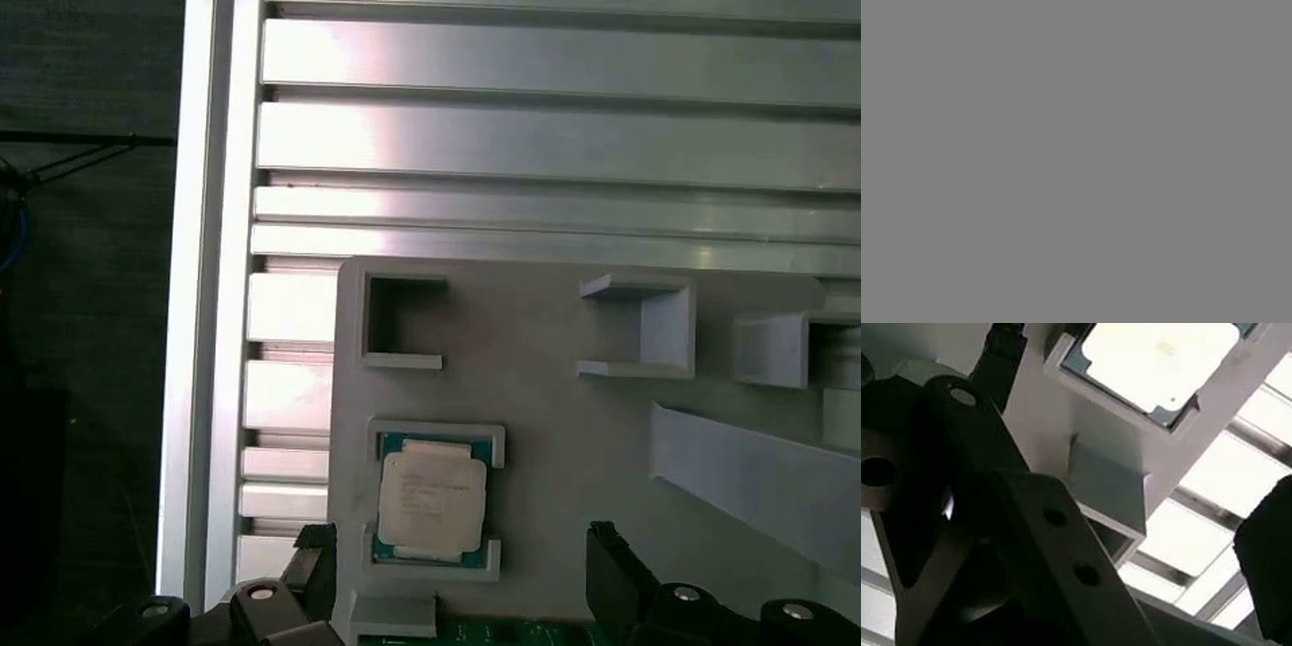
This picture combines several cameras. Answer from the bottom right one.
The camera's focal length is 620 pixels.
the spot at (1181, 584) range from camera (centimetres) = 29.8
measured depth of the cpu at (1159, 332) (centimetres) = 20.3
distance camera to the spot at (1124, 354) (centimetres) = 20.9
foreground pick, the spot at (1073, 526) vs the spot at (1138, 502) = spot at (1073, 526)
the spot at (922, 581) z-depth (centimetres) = 10.1
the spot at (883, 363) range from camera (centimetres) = 23.1
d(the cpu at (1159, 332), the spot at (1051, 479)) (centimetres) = 12.4
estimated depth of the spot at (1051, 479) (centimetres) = 9.4
